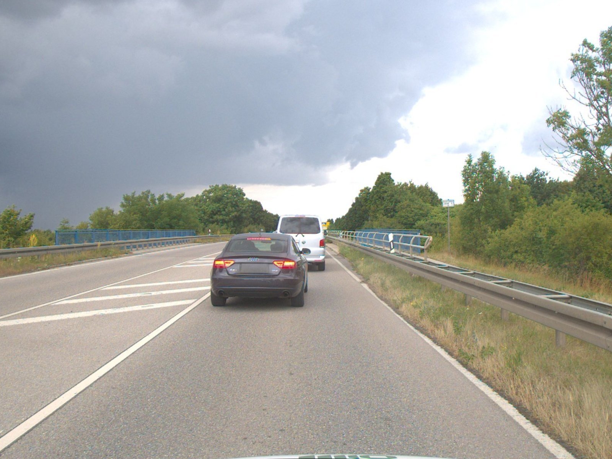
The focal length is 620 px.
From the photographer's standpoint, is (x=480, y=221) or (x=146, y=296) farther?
(x=480, y=221)

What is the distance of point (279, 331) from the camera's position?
9043 mm

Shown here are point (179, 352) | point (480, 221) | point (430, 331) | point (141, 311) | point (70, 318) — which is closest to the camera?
point (179, 352)

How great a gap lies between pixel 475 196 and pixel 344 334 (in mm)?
21586

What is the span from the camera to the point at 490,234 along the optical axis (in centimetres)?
2499

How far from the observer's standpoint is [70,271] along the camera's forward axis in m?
21.7

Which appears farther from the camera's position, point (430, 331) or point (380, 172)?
point (380, 172)

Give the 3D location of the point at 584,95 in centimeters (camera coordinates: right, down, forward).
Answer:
(715, -327, 1574)

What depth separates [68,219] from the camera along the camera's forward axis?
5945 cm

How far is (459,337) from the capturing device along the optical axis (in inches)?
309

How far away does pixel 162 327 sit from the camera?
30.9 ft

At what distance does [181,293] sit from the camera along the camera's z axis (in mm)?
14262

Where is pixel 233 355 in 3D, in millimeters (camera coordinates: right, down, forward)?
(-867, 1436, 7379)

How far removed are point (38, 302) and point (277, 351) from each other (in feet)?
22.9

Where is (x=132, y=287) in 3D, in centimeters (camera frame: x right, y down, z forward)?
(-435, 140, 1556)

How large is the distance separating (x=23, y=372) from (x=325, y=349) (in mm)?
3408

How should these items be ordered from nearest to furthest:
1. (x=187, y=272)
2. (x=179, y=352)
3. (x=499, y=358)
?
1. (x=499, y=358)
2. (x=179, y=352)
3. (x=187, y=272)

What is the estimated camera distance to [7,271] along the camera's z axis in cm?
1966

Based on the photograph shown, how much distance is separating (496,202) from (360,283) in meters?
12.7

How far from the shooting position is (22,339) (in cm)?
846

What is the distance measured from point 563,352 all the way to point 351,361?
2.28m

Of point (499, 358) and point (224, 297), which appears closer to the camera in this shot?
point (499, 358)

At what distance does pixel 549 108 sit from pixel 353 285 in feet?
21.5
